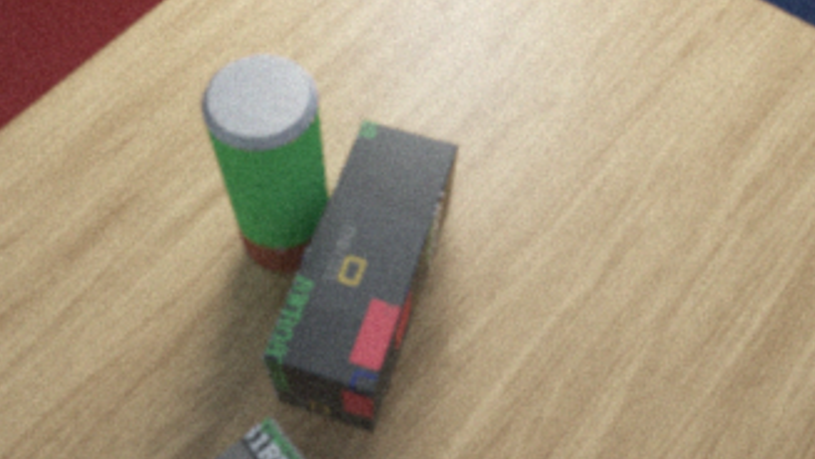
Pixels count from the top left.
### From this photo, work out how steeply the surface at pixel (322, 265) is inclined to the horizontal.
Around 0°

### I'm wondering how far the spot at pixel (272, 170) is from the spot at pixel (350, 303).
Around 7.2cm

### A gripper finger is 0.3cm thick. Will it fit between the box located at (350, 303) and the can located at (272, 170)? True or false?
True

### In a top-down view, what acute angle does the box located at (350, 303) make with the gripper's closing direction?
Around 71°

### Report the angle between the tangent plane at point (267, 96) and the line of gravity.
Around 90°

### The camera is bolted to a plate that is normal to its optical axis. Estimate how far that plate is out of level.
Around 29°

